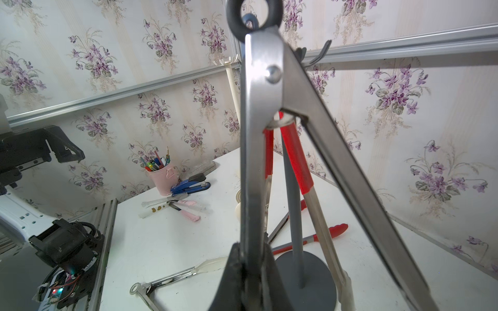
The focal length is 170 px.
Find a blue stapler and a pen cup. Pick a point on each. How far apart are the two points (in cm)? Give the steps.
Blue stapler: at (187, 187), depth: about 71.8 cm
Pen cup: at (165, 176), depth: about 69.3 cm
Difference in the image plane: about 9.2 cm
Depth difference = 71.8 - 69.3 = 2.5 cm
Total distance = sqrt(difference in the image plane^2 + depth difference^2) = sqrt(9.2^2 + 2.5^2) = 9.5 cm
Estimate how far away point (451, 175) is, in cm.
37.5
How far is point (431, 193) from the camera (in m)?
0.413
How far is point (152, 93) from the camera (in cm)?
73.4
